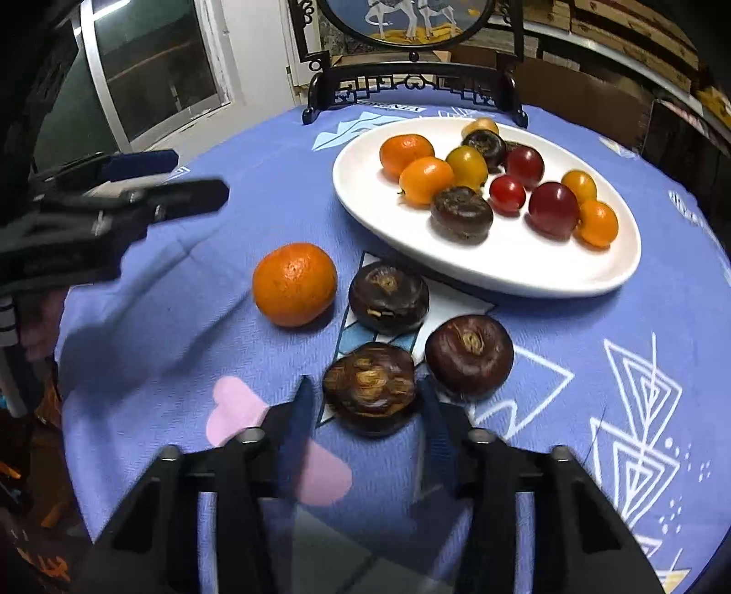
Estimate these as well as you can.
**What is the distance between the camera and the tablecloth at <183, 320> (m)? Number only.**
0.163

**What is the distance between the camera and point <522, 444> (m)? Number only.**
0.103

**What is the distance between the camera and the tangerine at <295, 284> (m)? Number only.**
0.127

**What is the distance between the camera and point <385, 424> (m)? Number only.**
0.104

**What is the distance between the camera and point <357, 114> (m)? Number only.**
0.383

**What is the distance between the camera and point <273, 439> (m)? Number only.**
0.078

